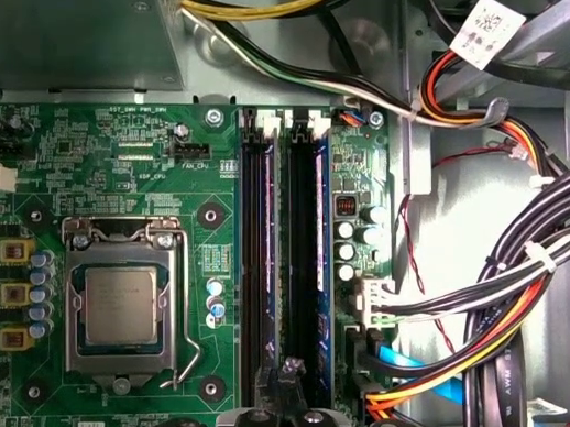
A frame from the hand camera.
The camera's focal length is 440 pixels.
Operator: Please compute the straight-line distance between the silver-topped processor near x=120, y=305 and the power supply near x=32, y=13. (Unit: millimeters)
Robot: 112 mm
Operator: How wide do my fingers need to spread to hold the silver-topped processor? (Unit: millimeters)
Robot: 30 mm
Operator: Out of the power supply and the silver-topped processor, which one is the farther away?
Robot: the silver-topped processor
